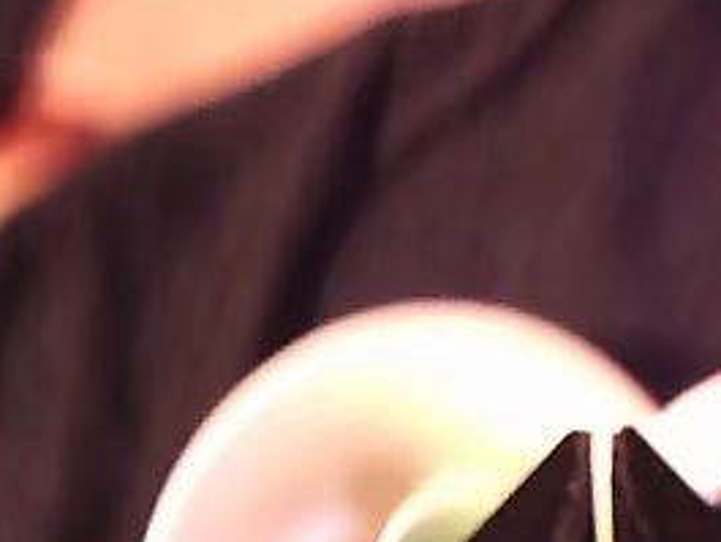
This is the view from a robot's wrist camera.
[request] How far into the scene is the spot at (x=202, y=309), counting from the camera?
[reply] 27.0 centimetres
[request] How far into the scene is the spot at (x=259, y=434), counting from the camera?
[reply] 19.0 centimetres
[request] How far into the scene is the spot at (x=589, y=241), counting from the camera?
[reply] 27.7 centimetres
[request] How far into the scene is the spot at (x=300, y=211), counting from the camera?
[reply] 27.4 centimetres
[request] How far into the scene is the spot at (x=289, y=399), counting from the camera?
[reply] 19.1 centimetres
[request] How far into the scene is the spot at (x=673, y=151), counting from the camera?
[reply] 29.0 centimetres
